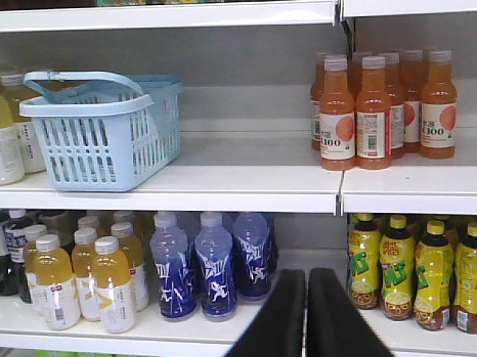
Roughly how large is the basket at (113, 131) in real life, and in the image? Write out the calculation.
Real size ~ 25.9 cm
Edges: (36, 131), (179, 131)
Size in pixels = 179 - 36 = 143 px
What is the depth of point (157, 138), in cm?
92.2
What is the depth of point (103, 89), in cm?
102.5
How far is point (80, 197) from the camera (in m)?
0.865
